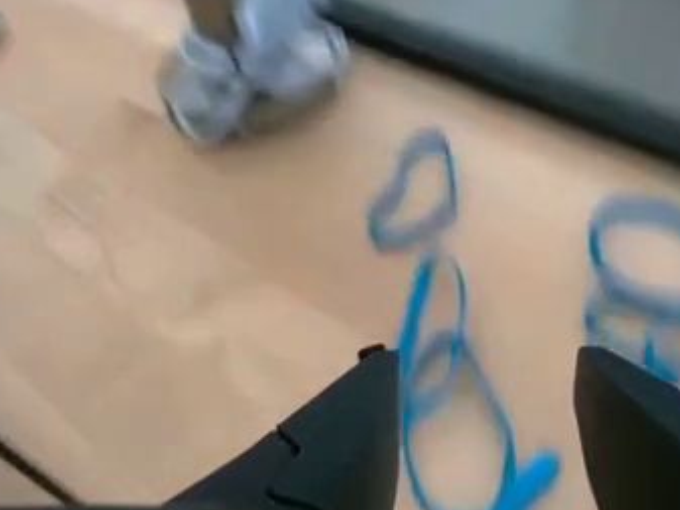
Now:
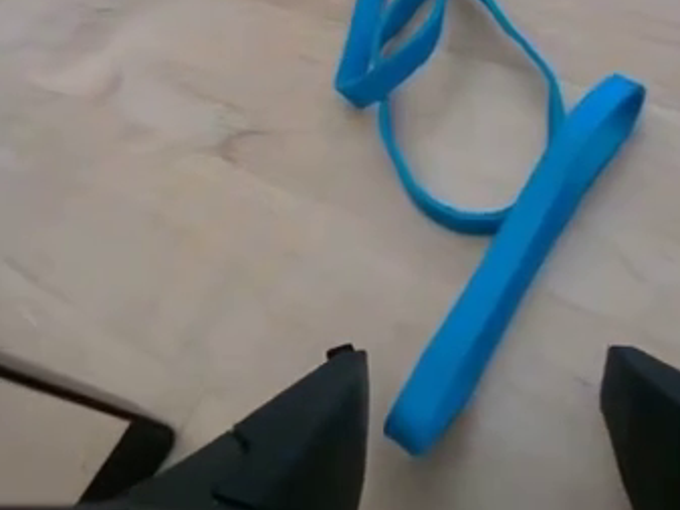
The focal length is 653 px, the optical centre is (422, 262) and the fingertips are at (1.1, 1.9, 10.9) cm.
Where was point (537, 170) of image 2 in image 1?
[497, 503]
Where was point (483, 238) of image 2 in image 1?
out of view
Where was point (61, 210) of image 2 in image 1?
[174, 439]
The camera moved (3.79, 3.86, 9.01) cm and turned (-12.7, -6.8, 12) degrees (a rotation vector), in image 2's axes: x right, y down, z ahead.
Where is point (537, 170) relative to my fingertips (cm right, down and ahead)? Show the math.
Same point in image 1: (497, 503)
Lens distortion: small
Without the rotation = (497, 503) rotated by (12.7, 6.8, -12) degrees = (604, 325)
Shift in y = 325 - 170 = 155 px
Pixels from centre = 325 - 262 = 63 px
Depth = (focal length * move down - pixels from centre * move ahead) / shift = (653 * 3.86 - 63 * 9.01) / 155 = (2520.58 - 567.63) / 155 = 1952.95 / 155 = 12.6 cm
Right of the camera = (x - centre x) * depth / focal length = (537 - 422) * 12.6 / 653 = 2.2 cm
Down from the camera = (y - centre y) * depth / focal length = (170 - 262) * 12.6 / 653 = -1.8 cm
Offset = (right, down, depth) - fingertips = (2.2, -1.8, 12.6) - (1.1, 1.9, 10.9) = (1.1, -3.7, 1.7) cm
Between the fingers? no
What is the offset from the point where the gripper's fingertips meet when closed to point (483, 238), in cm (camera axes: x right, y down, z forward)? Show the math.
Same point in image 1: out of view, so can't triangulate
Depth: about 12.8 cm
Right of the camera = (x - centre x) * depth / focal length = (483 - 422) * 12.8 / 653 = 1.2 cm
Down from the camera = (y - centre y) * depth / focal length = (238 - 262) * 12.8 / 653 = -0.5 cm
Offset = (right, down, depth) - fingertips = (1.2, -0.5, 12.8) - (1.1, 1.9, 10.9) = (0.1, -2.4, 1.9) cm
Between the fingers? no
